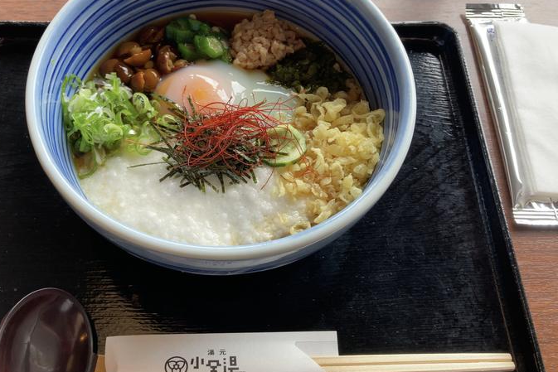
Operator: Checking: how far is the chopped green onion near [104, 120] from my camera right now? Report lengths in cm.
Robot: The chopped green onion near [104, 120] sits about 33.7cm away.
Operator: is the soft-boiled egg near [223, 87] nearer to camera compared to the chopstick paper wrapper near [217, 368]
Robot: nope
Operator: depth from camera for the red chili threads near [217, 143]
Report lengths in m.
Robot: Maybe 0.346m.
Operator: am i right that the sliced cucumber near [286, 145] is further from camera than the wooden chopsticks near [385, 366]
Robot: yep
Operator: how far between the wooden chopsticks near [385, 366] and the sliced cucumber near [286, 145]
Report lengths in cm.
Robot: Looks like 12.4cm.
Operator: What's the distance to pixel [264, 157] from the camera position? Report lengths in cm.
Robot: 34.3cm from the camera.
